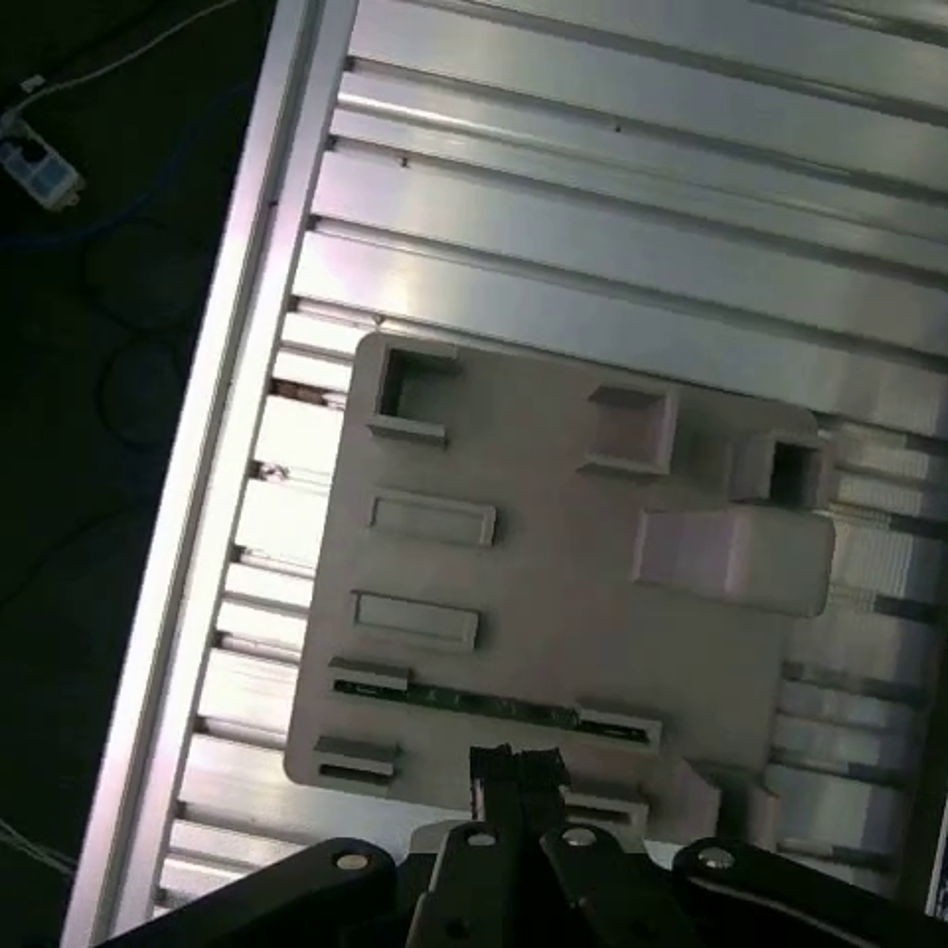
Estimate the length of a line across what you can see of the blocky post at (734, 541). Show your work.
Actual size ≈ 2.8 cm
Edges: (725, 602), (741, 504)
Apparent size = sqrt((741 - 725)^2 + (602 - 504)^2) = 99 px
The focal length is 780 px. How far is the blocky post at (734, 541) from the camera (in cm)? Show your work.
Depth = focal length * actual size / apparent size = 780 * 2.8 / 99 = 22.1 cm
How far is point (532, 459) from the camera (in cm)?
35.7
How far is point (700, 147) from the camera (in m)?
0.377
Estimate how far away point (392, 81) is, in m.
0.374
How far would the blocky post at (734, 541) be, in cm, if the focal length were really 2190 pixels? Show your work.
Depth = focal length * actual size / apparent size = 2190 * 2.8 / 99 = 61.9 cm
